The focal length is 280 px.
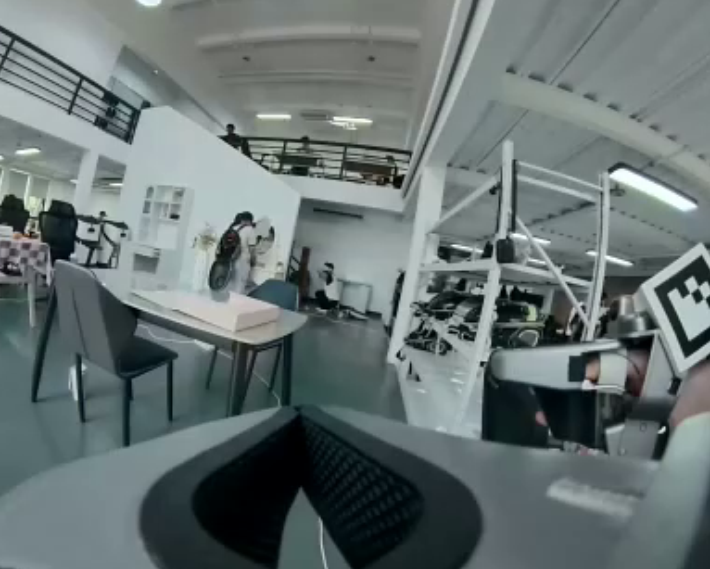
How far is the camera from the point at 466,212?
2009 mm

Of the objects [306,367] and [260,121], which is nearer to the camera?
[306,367]

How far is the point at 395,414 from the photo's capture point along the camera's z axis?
7.062ft

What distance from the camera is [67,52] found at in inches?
89.49

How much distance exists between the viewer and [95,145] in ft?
11.168

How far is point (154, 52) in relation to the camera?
400.7 cm

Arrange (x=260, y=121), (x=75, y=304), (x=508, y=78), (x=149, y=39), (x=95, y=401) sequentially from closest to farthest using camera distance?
(x=75, y=304)
(x=95, y=401)
(x=508, y=78)
(x=149, y=39)
(x=260, y=121)

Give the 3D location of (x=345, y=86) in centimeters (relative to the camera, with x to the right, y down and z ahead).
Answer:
(-4.6, -526.4, 654.0)

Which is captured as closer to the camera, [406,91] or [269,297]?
[269,297]

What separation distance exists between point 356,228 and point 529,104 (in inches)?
175.12

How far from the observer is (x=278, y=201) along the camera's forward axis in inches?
170.55

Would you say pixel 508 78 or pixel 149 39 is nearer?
pixel 508 78

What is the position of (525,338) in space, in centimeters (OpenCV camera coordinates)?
(86.3, 27.0, 135.6)

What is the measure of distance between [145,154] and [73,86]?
1.947 meters

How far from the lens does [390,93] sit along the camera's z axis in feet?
21.771

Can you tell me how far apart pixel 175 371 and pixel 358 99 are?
8.046 m

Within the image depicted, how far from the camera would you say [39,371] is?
0.804m

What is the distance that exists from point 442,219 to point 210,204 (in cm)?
375.9

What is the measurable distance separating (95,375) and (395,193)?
5432 mm

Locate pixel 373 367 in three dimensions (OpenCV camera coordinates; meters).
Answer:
(0.226, 0.946, 3.170)

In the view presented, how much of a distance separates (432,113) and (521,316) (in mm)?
2148

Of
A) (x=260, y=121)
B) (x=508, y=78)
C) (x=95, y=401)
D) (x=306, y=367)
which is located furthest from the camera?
(x=260, y=121)

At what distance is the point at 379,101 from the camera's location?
276.13 inches
